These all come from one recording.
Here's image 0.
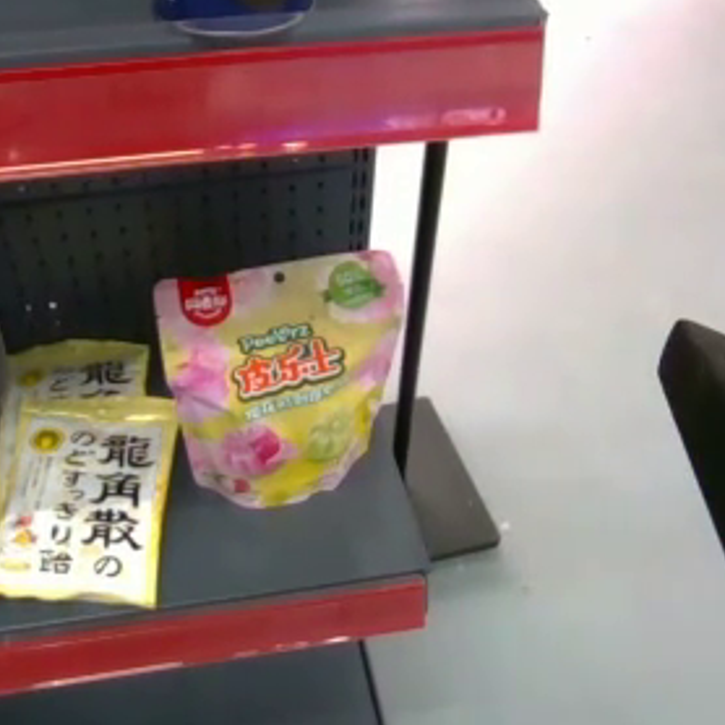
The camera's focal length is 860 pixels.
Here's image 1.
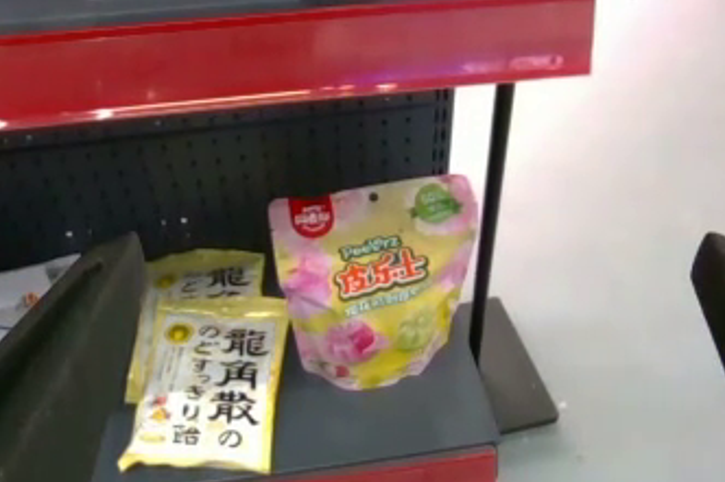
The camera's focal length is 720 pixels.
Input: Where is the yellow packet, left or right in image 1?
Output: Left.
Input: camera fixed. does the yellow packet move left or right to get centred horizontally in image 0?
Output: Right.
